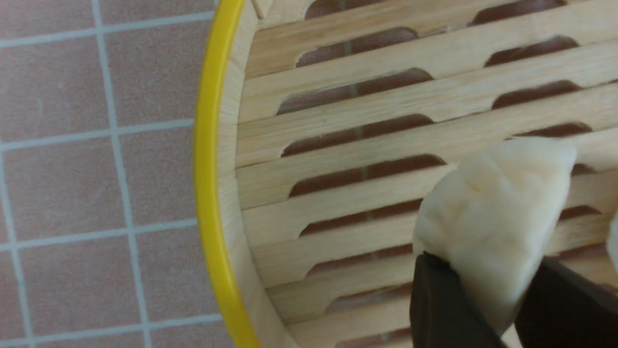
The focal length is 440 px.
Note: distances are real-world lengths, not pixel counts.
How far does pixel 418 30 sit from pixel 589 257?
3.77 inches

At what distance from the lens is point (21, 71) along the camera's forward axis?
170mm

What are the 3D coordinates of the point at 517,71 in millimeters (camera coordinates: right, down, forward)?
(68, -36, 145)

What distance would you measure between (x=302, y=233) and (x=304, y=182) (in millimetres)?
18

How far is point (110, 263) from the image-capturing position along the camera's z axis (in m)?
0.173

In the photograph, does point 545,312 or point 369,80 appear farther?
point 369,80

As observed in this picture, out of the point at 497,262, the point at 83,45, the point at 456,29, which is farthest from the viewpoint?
the point at 83,45

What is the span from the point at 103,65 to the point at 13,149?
0.159 feet

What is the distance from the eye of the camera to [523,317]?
10.7 cm

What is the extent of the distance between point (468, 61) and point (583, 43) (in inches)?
1.52

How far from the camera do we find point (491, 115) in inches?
5.75

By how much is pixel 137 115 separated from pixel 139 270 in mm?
61

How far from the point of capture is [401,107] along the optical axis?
146 millimetres

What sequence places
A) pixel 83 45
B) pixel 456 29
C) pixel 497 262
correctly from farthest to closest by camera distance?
pixel 83 45, pixel 456 29, pixel 497 262

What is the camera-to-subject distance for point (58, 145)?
17.1 cm

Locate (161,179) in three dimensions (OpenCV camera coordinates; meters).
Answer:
(-0.060, 0.000, 0.172)

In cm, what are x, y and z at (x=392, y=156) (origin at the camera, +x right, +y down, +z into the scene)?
(2.7, -0.8, 14.6)

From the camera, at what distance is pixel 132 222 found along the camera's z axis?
17.3cm

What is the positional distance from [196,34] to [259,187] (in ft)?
0.225

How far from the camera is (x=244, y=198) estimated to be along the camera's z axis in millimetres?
147

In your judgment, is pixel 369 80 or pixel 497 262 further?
pixel 369 80

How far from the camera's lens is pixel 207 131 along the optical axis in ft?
0.343

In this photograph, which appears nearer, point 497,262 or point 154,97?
point 497,262
